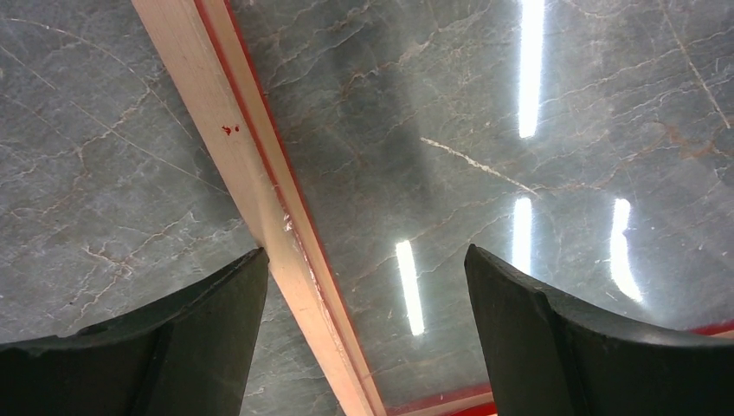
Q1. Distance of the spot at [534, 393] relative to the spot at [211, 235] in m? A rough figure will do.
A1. 0.14 m

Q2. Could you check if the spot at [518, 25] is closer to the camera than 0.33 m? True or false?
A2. True

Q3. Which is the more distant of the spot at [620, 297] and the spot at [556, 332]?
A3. The spot at [620, 297]

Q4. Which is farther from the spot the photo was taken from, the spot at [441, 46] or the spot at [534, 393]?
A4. The spot at [441, 46]

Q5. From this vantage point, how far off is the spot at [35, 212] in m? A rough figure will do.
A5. 0.15 m

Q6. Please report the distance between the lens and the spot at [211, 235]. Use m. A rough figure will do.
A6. 0.16 m

